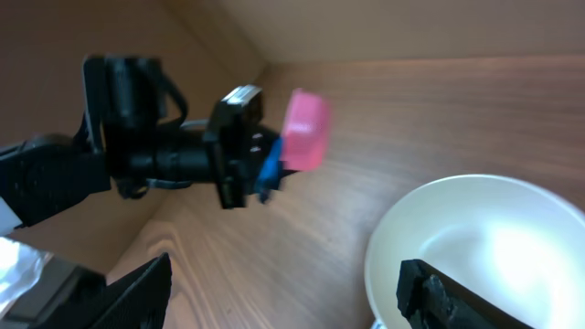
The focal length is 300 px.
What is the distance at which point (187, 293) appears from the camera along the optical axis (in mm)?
569

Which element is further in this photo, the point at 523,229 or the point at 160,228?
the point at 160,228

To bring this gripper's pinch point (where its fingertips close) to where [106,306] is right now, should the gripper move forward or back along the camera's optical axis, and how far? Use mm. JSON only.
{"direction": "back", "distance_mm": 31}

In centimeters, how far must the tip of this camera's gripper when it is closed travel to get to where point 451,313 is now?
4.6

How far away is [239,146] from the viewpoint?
279 millimetres

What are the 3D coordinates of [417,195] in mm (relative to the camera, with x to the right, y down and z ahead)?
(126, 31, 290)

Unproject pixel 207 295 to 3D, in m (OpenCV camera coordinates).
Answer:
(-0.150, 0.239, 0.536)

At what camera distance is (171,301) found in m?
0.588

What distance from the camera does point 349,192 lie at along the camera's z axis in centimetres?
47.1

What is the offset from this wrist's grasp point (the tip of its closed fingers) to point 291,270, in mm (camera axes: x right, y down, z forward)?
(3, 128, 361)

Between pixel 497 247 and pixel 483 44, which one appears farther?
pixel 483 44

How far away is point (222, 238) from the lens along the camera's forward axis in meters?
0.599

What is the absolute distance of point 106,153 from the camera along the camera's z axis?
0.890ft

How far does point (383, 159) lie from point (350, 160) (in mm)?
59

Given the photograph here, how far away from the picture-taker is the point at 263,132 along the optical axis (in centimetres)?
30.3

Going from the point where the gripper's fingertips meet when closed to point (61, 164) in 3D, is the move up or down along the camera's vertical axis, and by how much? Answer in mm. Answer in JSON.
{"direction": "up", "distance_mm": 35}

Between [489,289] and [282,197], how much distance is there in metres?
0.354

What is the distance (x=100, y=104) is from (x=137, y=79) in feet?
0.126

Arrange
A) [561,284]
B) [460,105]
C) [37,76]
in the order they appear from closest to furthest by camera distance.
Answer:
[561,284]
[460,105]
[37,76]

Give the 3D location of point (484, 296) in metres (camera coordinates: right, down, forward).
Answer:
(0.176, 0.119, 0.264)

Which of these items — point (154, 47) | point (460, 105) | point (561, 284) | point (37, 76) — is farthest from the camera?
point (154, 47)

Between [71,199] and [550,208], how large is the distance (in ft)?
1.263

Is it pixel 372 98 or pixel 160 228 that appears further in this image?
pixel 160 228

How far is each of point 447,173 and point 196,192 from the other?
0.588 metres

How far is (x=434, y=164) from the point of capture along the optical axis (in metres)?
0.409

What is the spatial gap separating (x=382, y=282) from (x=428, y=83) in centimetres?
36.0

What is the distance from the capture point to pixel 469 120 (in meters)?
0.414
